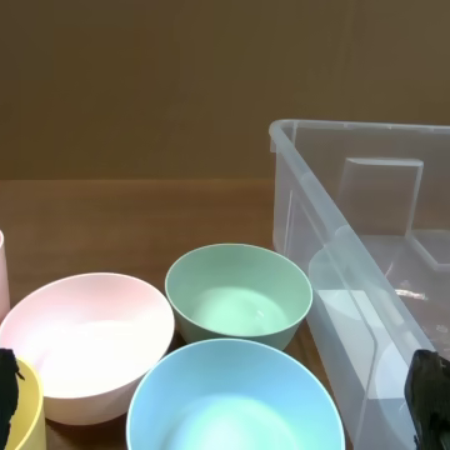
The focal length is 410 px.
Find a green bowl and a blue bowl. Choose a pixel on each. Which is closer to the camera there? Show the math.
Green bowl: pixel (236, 288), depth ≈ 38.7 cm
Blue bowl: pixel (229, 395), depth ≈ 27.8 cm
Comparison: 27.8 < 38.7
Closer: blue bowl
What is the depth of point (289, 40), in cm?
54.1
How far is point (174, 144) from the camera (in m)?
0.59
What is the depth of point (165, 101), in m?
0.56
